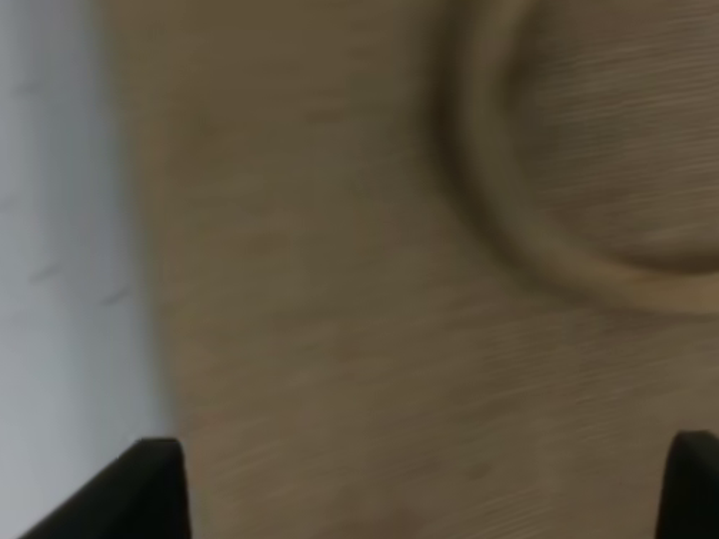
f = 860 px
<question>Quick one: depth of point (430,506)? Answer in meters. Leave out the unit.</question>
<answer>0.264</answer>
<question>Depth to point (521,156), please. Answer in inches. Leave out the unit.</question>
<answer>10.5</answer>
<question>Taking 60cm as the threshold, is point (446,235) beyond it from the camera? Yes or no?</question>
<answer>No</answer>
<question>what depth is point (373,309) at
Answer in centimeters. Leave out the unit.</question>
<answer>25.9</answer>
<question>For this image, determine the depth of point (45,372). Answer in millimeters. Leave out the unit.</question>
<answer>303</answer>
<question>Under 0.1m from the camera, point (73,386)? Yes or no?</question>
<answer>No</answer>
